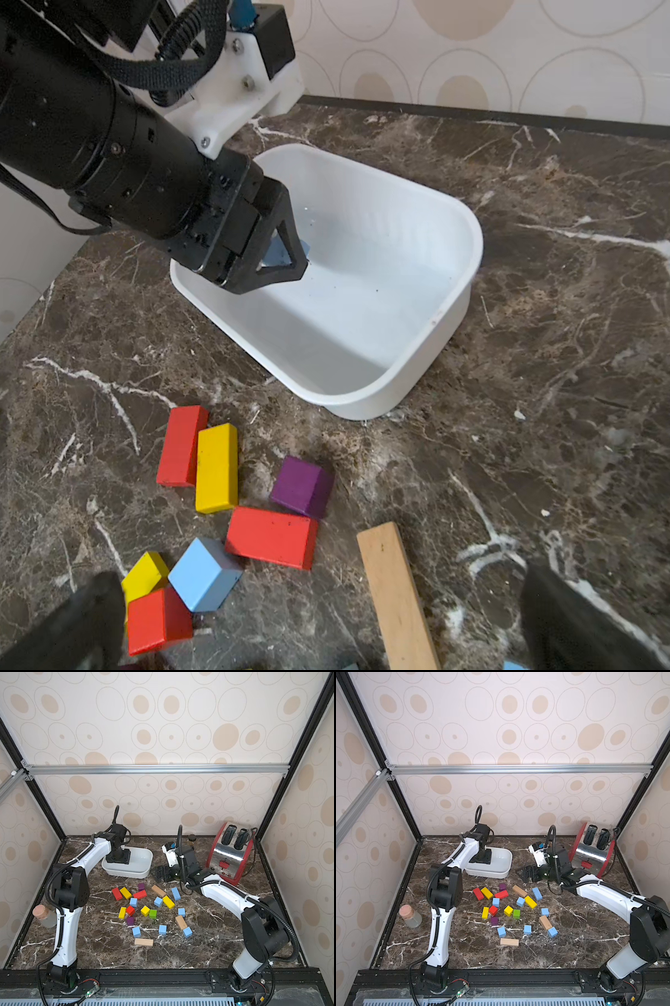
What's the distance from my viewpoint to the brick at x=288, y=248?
The brick at x=288, y=248 sits about 0.281 m away.
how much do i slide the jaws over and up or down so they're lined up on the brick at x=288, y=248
Slide 0.025 m to the left and 0.026 m up.
